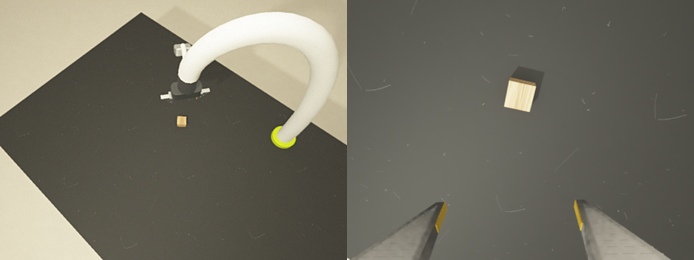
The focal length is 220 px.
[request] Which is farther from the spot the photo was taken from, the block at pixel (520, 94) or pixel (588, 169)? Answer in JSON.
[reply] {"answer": "pixel (588, 169)"}
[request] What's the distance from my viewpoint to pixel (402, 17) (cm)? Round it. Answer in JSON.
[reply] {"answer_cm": 27}
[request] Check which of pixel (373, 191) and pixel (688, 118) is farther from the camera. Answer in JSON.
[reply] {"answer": "pixel (373, 191)"}
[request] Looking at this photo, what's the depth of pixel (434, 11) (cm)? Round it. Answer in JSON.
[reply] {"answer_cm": 27}
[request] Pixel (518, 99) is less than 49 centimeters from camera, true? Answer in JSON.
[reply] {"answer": true}
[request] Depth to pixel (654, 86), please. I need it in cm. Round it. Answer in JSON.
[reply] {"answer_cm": 30}
